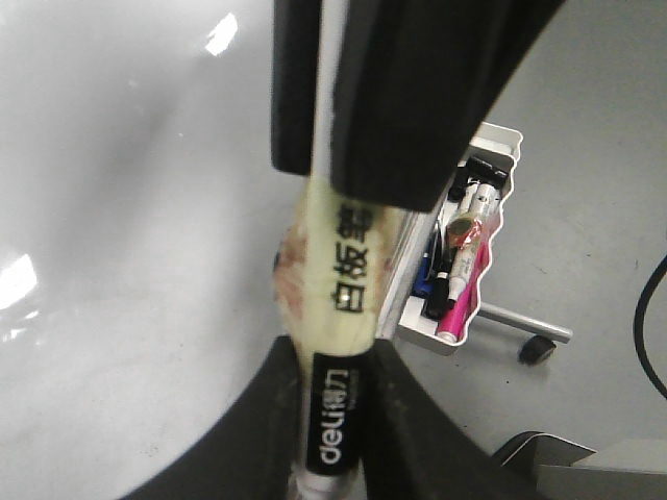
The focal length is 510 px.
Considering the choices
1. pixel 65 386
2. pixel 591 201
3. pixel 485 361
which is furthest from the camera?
pixel 591 201

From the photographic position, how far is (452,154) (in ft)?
0.244

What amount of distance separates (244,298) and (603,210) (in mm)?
1276

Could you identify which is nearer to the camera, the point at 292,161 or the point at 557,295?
the point at 292,161

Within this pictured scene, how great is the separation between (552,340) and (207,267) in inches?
40.45

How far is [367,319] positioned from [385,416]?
1.6cm

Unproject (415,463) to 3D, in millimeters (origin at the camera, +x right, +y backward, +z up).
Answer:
(11, -69, -31)

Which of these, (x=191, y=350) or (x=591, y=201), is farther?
(x=591, y=201)

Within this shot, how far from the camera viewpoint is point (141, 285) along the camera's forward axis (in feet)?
0.579

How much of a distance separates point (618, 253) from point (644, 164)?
284 mm

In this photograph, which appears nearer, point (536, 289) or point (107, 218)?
point (107, 218)

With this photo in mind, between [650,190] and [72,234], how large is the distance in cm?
142.4

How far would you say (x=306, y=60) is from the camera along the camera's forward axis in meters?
0.082

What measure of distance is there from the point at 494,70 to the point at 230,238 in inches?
5.71

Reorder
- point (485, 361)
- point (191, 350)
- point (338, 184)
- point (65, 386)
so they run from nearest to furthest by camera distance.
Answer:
point (338, 184) → point (65, 386) → point (191, 350) → point (485, 361)

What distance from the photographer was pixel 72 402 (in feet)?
0.510

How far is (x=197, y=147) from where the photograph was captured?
19.6cm

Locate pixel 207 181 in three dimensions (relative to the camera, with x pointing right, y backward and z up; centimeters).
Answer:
(-4.8, -19.6, 1.8)

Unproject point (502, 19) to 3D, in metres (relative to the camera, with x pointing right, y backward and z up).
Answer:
(0.021, -0.065, 0.027)

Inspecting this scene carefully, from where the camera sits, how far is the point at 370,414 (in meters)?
0.097

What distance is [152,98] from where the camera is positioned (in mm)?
185

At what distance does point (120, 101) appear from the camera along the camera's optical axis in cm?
17.7

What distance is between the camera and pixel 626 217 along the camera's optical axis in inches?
49.40
